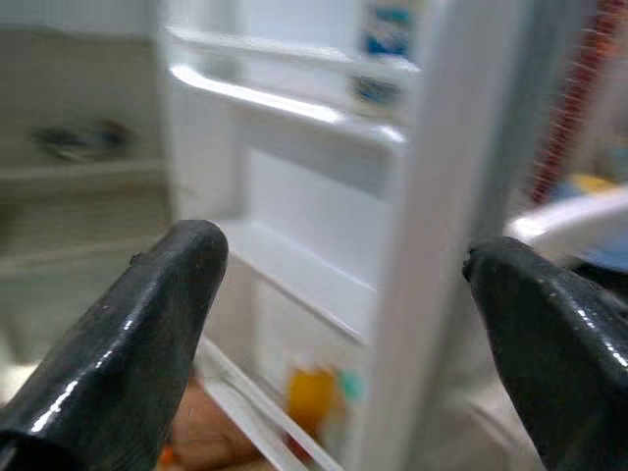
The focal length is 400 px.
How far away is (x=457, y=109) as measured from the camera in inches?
9.17

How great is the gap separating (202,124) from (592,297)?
0.466 m

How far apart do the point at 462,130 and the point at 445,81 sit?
0.031 meters

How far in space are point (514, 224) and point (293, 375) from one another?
365mm

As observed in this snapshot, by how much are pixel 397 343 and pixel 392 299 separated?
0.041 metres

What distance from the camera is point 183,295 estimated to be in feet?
0.248

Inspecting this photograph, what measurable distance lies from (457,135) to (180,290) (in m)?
0.211

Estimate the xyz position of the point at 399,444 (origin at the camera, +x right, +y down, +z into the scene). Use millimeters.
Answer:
(80, 200, 369)

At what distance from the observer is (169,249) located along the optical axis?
0.260 feet

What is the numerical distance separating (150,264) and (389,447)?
1.225 feet

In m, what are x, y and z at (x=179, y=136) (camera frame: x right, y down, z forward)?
(-0.161, -0.113, 0.471)

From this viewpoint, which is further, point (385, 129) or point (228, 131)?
point (228, 131)

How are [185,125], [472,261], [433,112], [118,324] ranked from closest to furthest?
[118,324], [472,261], [433,112], [185,125]

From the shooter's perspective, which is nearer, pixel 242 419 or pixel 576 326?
pixel 576 326

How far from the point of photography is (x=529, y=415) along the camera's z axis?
0.077 metres

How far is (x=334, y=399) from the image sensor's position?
0.494 meters

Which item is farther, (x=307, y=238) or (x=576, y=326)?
(x=307, y=238)

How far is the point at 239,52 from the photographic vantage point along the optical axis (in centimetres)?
37.4

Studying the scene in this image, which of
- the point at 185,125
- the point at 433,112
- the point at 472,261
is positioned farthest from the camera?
the point at 185,125

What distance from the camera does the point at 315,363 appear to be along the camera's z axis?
0.519 meters

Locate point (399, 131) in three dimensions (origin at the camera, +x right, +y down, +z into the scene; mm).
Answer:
(60, -69, 274)

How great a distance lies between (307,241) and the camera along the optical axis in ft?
1.541

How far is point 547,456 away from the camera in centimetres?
7.2
